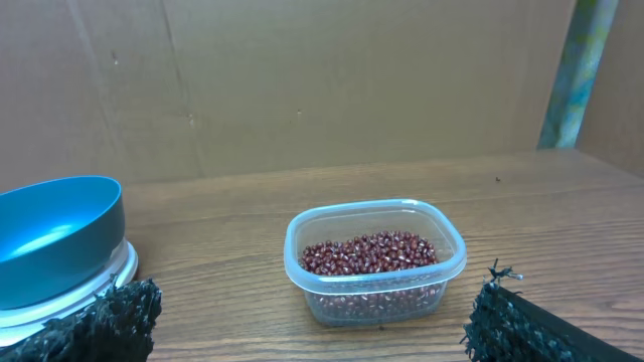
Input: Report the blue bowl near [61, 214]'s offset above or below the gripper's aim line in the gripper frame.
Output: Shift 13.0 cm down.
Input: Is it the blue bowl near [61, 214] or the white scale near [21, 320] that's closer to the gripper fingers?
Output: It's the white scale that's closer.
